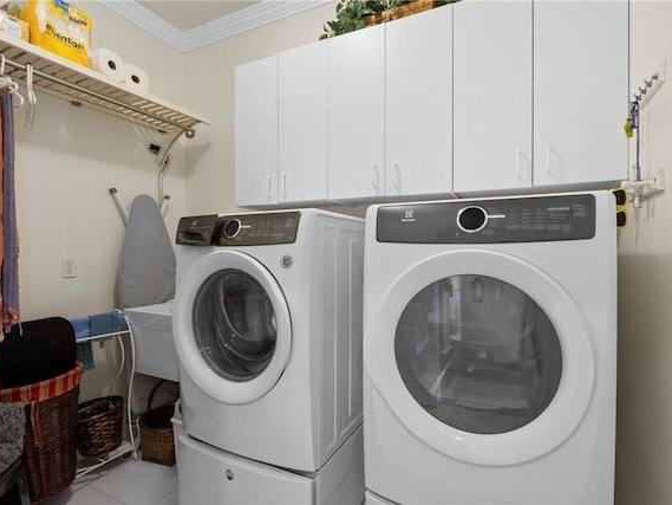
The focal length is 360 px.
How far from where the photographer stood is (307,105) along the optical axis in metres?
1.83

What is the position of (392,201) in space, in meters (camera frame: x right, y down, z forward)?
(0.28, -0.25, 1.74)

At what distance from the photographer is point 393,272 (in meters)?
1.06

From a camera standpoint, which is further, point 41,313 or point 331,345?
point 41,313

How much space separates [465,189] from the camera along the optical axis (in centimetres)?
147

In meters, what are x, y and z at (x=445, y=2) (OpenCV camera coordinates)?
(0.49, -1.11, 1.57)

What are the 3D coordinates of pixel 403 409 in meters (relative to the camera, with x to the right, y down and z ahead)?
(0.20, 0.46, 1.03)

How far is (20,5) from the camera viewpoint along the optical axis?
6.05 feet

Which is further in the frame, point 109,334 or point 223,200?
point 223,200

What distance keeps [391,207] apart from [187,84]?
7.76 ft

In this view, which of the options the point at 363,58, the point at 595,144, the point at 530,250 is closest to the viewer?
the point at 530,250

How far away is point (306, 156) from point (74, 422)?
1662 mm

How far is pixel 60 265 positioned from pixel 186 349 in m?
1.18

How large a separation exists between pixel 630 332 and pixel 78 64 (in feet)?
8.53

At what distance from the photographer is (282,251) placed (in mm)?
1183

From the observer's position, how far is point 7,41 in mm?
1501

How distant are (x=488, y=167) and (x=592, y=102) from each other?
40 centimetres

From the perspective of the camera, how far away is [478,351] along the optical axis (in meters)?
1.02

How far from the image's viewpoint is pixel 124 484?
72.8 inches

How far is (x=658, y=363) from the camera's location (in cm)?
101

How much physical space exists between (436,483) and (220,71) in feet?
8.97

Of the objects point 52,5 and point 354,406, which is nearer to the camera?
point 354,406

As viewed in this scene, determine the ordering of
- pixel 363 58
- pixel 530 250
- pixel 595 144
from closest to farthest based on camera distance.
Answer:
1. pixel 530 250
2. pixel 595 144
3. pixel 363 58
